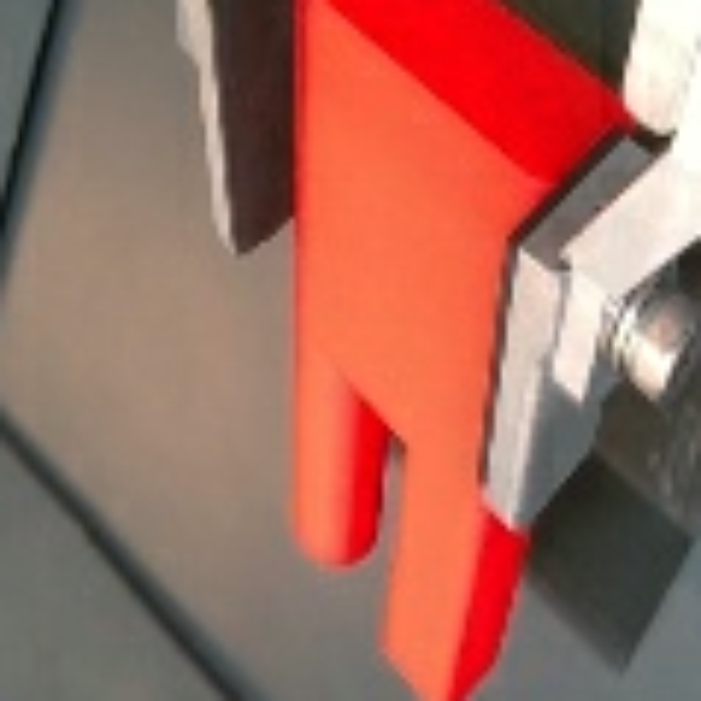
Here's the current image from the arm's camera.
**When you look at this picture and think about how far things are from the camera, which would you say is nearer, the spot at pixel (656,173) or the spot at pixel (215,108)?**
spot at pixel (656,173)

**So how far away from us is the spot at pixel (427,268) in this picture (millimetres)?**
130

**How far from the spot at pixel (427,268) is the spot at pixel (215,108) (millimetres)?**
37

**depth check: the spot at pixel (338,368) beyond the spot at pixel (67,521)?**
No

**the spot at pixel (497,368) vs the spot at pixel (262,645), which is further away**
spot at pixel (262,645)

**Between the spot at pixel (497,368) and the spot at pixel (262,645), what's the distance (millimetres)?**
270

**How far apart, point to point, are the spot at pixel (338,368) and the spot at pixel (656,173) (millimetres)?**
73

